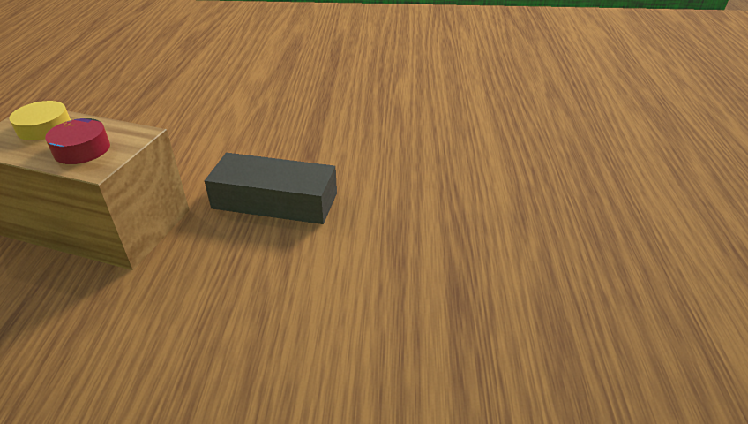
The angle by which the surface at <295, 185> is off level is 0 degrees.
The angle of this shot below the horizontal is 39 degrees.
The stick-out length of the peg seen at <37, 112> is 0.009 m.
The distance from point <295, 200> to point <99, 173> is 0.104 m.
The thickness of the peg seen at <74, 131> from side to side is 0.027 m.
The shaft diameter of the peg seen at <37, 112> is 0.027 m.
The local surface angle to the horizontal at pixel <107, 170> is 1 degree.
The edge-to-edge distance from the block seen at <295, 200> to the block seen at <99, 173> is 0.013 m.
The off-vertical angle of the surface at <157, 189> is 0 degrees.
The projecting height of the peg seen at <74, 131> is 0.011 m.
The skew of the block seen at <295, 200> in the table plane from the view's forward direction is 78 degrees.
